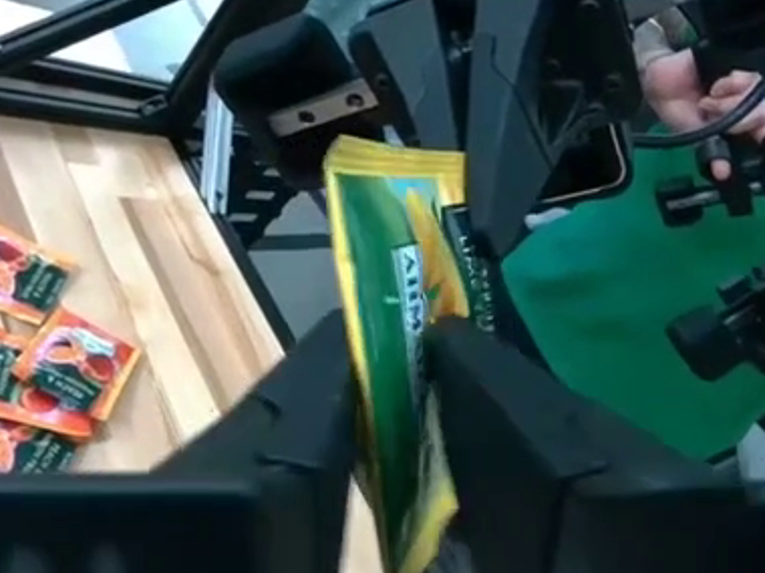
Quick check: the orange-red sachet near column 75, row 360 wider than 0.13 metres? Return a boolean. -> false
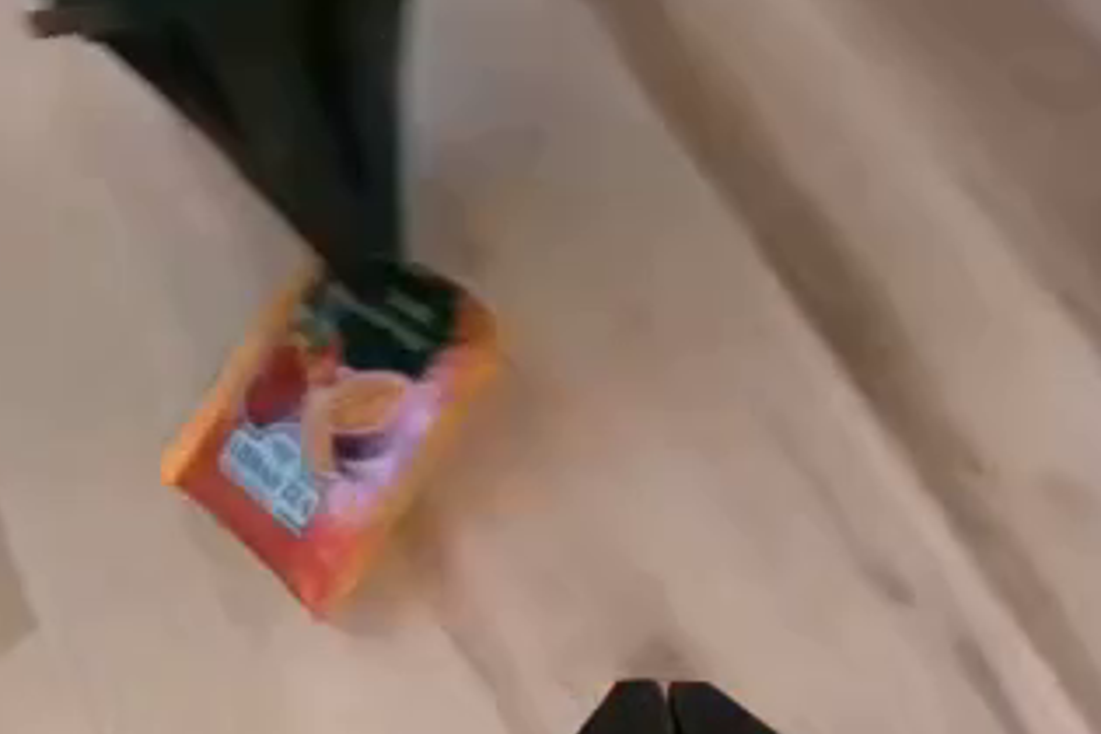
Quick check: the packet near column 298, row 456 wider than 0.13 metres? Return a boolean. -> false
